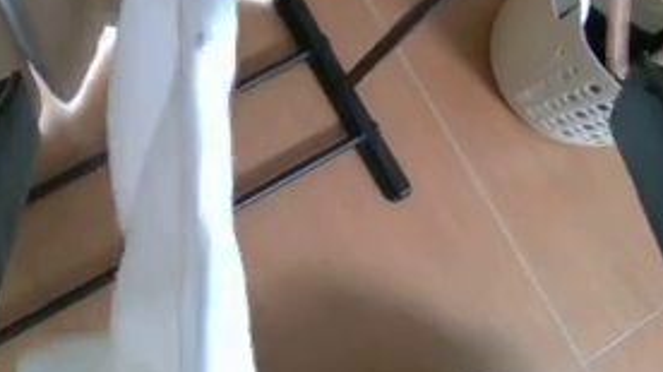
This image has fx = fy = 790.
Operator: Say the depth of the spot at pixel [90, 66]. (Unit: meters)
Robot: 1.13
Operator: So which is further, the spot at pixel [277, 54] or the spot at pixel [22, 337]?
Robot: spot at pixel [277, 54]
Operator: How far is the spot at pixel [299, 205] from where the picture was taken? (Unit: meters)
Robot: 1.23
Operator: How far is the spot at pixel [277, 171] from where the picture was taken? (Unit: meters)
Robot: 1.23
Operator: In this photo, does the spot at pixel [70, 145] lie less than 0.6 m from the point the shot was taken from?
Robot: no
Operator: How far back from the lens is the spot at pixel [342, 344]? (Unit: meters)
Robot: 1.21
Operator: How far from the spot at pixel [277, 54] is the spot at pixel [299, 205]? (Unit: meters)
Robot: 0.25
